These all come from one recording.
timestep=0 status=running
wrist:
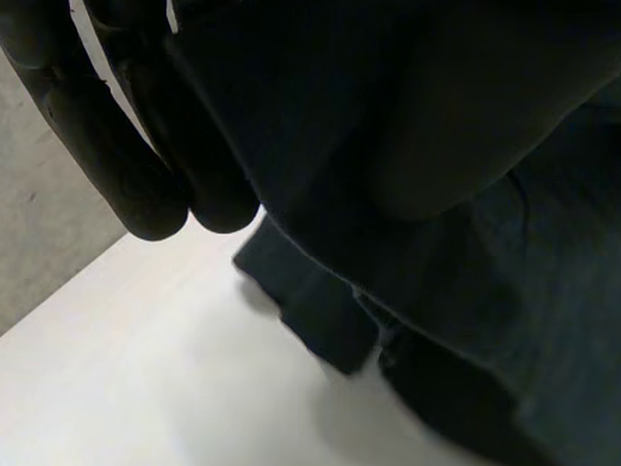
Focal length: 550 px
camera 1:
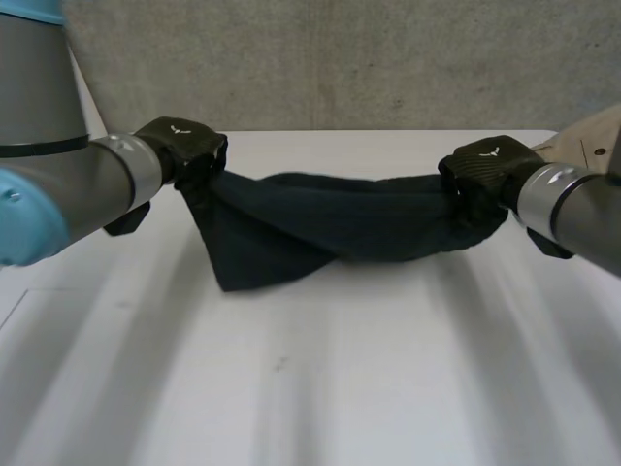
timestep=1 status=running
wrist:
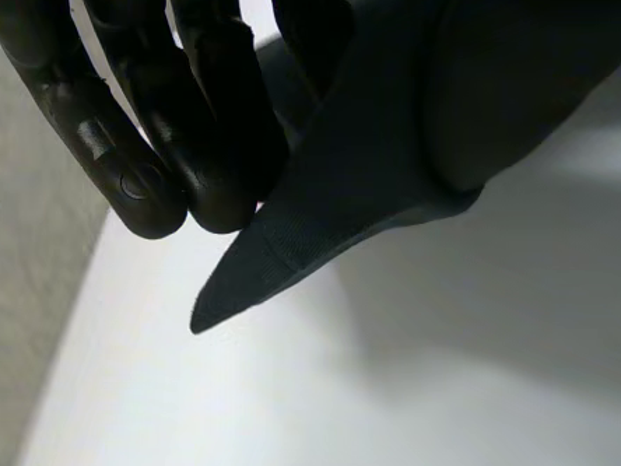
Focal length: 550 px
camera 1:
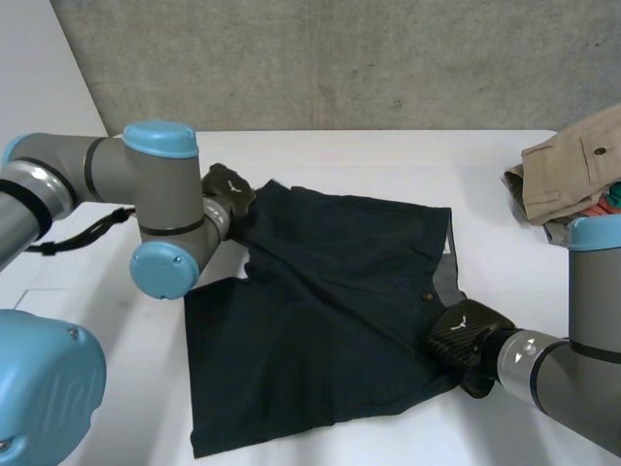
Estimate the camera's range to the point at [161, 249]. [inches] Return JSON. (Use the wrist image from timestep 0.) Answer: {"result_in": 23}
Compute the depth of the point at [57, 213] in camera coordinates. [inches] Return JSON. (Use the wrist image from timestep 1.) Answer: {"result_in": 20}
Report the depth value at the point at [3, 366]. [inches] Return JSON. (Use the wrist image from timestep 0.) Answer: {"result_in": 22}
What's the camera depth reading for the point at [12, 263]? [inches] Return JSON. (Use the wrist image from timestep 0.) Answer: {"result_in": 23}
